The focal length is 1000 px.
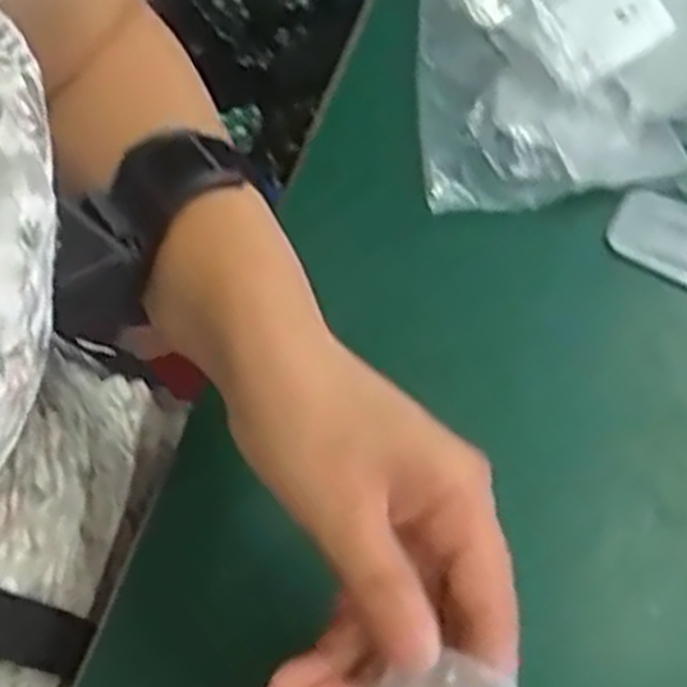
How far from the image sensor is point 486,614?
0.897ft

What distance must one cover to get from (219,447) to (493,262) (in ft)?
0.567

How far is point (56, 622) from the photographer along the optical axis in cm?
35.7

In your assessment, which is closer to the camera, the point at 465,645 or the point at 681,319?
the point at 465,645

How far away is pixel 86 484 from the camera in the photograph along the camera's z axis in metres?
0.405

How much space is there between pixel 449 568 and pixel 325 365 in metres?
0.068

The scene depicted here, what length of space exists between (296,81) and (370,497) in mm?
487

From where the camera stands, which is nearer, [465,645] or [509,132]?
[465,645]

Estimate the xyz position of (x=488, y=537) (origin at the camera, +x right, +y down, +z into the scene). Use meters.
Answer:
(0.041, 0.055, 0.277)

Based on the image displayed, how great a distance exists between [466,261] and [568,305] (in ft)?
0.219

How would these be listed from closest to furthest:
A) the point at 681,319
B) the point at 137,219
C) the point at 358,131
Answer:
1. the point at 137,219
2. the point at 681,319
3. the point at 358,131

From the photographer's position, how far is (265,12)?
2.349ft

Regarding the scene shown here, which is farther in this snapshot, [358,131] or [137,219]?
[358,131]

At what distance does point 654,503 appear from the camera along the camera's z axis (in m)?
0.385

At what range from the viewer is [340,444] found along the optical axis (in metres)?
0.279

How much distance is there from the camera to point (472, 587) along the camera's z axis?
0.277 m

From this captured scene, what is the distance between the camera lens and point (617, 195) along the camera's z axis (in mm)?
465

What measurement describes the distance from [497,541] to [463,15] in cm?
32.4

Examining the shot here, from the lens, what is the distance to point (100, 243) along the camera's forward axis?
1.100 feet

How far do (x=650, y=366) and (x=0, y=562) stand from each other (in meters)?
0.274

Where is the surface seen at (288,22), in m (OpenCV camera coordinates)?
(-0.039, -0.228, 0.722)

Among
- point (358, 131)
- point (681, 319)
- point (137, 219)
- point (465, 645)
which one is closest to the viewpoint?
point (465, 645)

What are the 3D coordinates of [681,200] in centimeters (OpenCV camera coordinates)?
(15.4, -6.5, 45.7)
